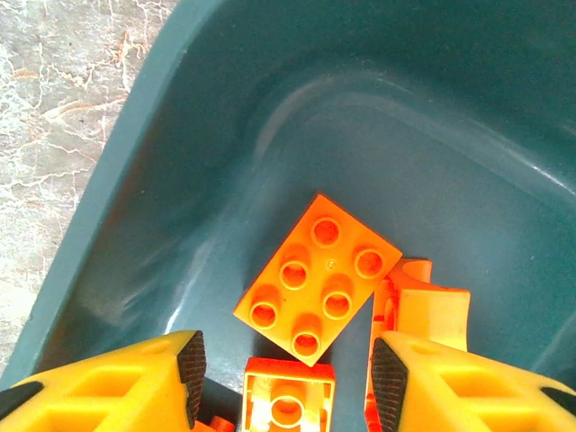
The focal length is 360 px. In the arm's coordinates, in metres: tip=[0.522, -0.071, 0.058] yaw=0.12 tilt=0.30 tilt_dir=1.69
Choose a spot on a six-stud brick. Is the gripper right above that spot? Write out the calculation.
Six-stud brick: pixel (317, 274)
Going straight down, the gripper lands at: (288, 315)
Gap right in the image ≈ 0.009 m
Gap up in the image ≈ 0.013 m
Image right, in the arm's axes = (cos(yaw), sin(yaw)) = (cos(0.12), sin(0.12)) = (0.993, 0.120)
Image up, in the arm's axes = (-sin(yaw), cos(yaw)) = (-0.120, 0.993)
Move = gap right × image right + gap up × image up = 0.009 × (0.993, 0.120) + 0.013 × (-0.120, 0.993) = (0.007, 0.014) m
New position = tip + move = (0.522, -0.071) + (0.007, 0.014) = (0.529, -0.057) m
Length of the move = √(0.007² + 0.014²) = 0.016 m
Lined up (within 0.02 m)? 0.016 < 0.02, so yes
